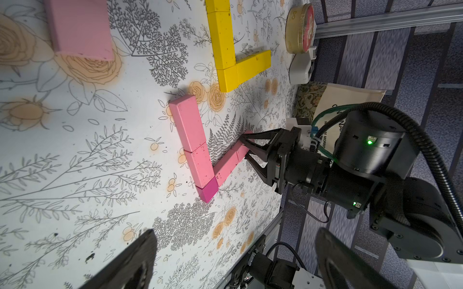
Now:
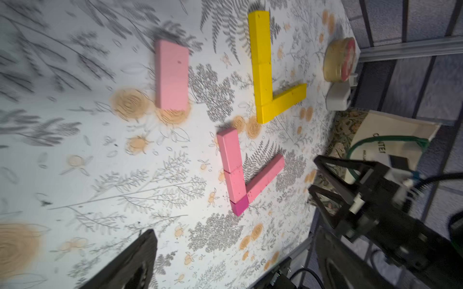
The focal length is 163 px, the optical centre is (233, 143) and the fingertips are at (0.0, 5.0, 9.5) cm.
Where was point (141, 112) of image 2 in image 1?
[23, 57]
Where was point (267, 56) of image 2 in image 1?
[225, 5]
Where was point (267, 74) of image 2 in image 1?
[227, 28]
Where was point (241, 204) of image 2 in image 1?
[210, 189]
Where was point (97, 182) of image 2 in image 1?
out of view
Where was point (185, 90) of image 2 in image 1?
[103, 28]
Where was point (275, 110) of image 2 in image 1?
[239, 77]
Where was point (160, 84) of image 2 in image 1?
[52, 10]
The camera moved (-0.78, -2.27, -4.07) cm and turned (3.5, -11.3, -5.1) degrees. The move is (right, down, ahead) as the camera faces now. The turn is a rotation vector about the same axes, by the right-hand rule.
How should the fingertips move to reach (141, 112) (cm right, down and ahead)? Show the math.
In image 1: (23, 57)
Lens distortion: small
With the camera's turn undone = (23, 57) rotated by (-3.5, 11.3, 5.1) degrees = (102, 70)
Disparity in y = 70 − 112 = -42 px
Pixels from centre = 70 − 143 = -73 px
Depth = (focal length × move down − pixels from centre × move ahead) ÷ disparity = (163 × (-2.27) − (-73) × (-4.07)) ÷ (-42) = (-370.01 − 297.11) ÷ (-42) = -667.12 ÷ (-42) = 15.9 cm
Right of the camera = (x − centre x) × depth ÷ focal length = (141 − 233) × 15.9 ÷ 163 = -9.0 cm
Down from the camera = (y − centre y) × depth ÷ focal length = (112 − 143) × 15.9 ÷ 163 = -3.0 cm
From the fingertips = (right, down, depth) − fingertips = (-9.0, -3.0, 15.9) − (0.0, 5.0, 9.5) = (-9.0, -8.0, 6.4) cm
Would closing now pinch that exact spot? no
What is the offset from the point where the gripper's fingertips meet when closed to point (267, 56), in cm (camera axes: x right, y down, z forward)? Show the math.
In image 1: (225, 5)
Lens distortion: small
With the camera's turn undone = (225, 5) rotated by (-3.5, 11.3, 5.1) degrees = (268, 20)
Disparity in y = 20 − 56 = -36 px
Pixels from centre = 20 − 143 = -123 px
Depth = (focal length × move down − pixels from centre × move ahead) ÷ disparity = (163 × (-2.27) − (-123) × (-4.07)) ÷ (-36) = (-370.01 − 500.61) ÷ (-36) = -870.62 ÷ (-36) = 24.2 cm
Right of the camera ≈ 5.0 cm
Down from the camera ≈ -12.1 cm
From the fingertips = (right, down, depth) − fingertips = (5.0, -12.1, 24.2) − (0.0, 5.0, 9.5) = (5.0, -17.1, 14.7) cm
Would closing now pinch that exact spot? no
